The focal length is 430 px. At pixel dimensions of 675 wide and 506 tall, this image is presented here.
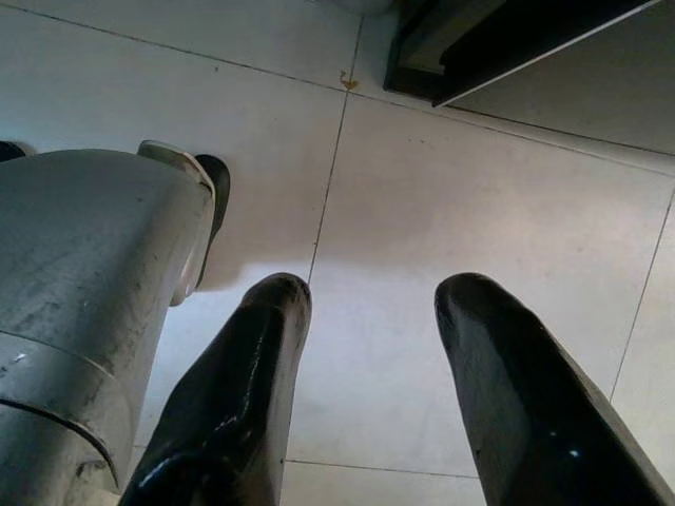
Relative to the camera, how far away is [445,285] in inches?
3.97

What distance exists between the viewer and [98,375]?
0.109 m

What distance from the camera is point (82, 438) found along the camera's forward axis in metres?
0.101

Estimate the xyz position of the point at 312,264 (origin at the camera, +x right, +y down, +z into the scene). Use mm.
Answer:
(-34, 23, 637)

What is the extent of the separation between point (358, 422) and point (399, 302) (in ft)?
0.692

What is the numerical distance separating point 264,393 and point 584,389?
0.157 feet

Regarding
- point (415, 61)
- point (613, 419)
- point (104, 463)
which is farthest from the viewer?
point (415, 61)

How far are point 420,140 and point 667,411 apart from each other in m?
0.682

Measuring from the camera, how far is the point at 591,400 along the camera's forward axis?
0.062 metres

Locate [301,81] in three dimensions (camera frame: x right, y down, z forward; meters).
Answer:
(-0.048, -0.233, 0.591)

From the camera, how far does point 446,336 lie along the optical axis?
99 mm

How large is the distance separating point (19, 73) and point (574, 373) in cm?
69.6

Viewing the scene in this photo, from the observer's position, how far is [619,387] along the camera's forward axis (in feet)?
2.467

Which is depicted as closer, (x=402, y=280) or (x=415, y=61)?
(x=415, y=61)

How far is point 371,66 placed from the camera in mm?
600

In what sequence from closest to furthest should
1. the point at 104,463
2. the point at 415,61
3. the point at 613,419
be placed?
the point at 613,419
the point at 104,463
the point at 415,61

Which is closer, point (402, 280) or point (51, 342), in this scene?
point (51, 342)

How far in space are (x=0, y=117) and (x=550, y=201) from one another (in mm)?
793

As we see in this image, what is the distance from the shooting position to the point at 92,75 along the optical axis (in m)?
0.554

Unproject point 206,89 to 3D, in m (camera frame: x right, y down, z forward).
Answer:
(-0.177, -0.218, 0.577)

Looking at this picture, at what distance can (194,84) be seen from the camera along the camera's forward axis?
0.574 meters

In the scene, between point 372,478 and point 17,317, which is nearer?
point 17,317

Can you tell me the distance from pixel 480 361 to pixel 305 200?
21.78 inches
